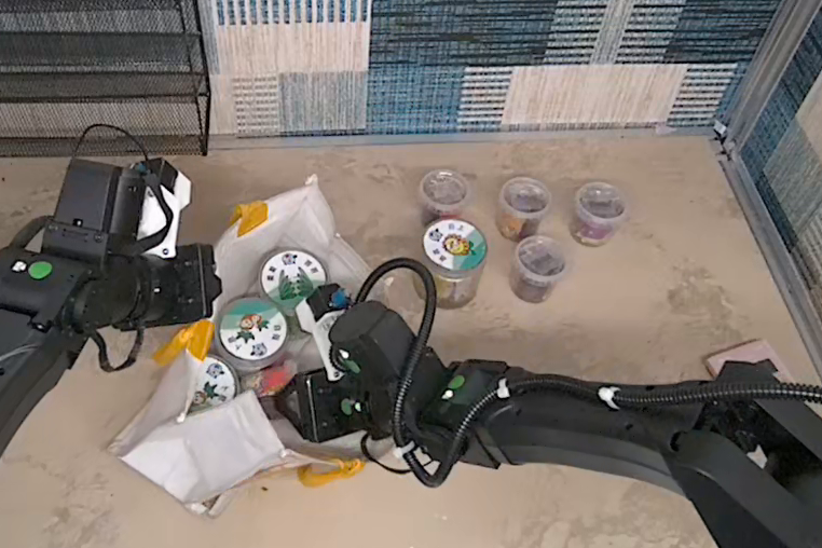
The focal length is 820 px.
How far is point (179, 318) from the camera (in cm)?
70.3
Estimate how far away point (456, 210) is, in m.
1.08
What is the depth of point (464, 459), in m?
0.67
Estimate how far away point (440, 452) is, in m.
0.66
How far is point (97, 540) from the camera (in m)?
0.87
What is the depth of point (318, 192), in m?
0.85
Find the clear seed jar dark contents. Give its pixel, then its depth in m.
(599, 206), 1.076 m
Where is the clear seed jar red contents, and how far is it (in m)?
(524, 196), 1.086 m
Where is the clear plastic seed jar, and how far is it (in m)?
(447, 189), 1.101 m
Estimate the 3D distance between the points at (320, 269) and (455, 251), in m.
0.17
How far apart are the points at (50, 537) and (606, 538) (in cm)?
58.7
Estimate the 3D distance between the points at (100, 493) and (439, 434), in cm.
42.8
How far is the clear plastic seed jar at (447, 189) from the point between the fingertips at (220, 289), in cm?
41.9
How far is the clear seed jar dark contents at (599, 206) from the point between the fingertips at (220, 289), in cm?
54.8
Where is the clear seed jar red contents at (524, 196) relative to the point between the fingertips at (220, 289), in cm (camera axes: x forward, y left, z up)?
28.5, -37.1, 9.9
